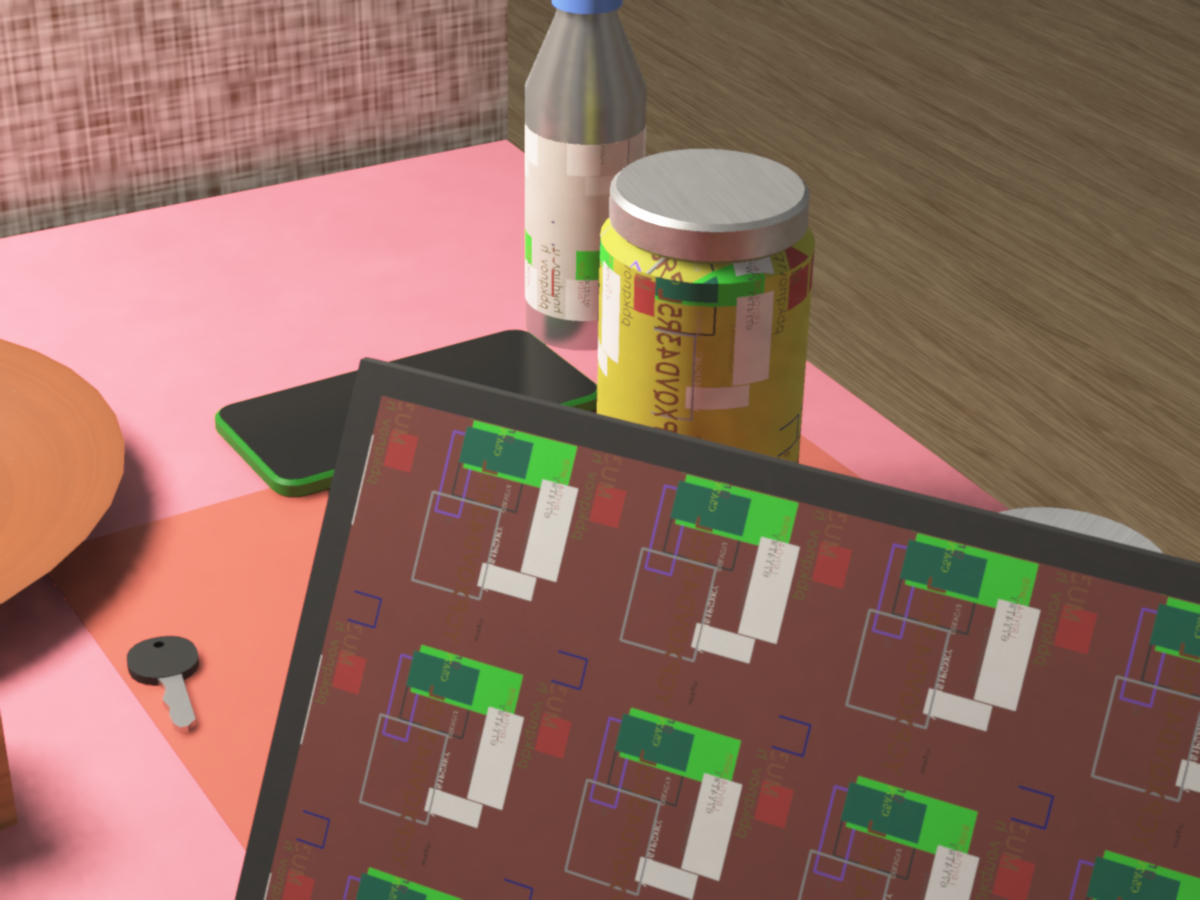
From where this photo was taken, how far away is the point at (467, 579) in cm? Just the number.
56.0

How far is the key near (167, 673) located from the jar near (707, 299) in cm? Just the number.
22.7

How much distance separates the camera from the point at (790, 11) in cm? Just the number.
335.3

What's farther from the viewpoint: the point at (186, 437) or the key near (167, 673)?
point at (186, 437)

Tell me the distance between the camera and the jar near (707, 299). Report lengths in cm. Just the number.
74.2

